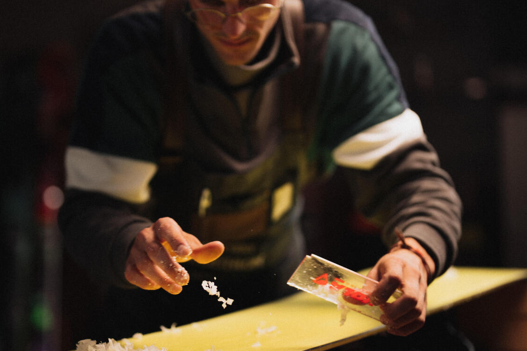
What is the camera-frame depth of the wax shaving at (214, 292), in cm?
135.1
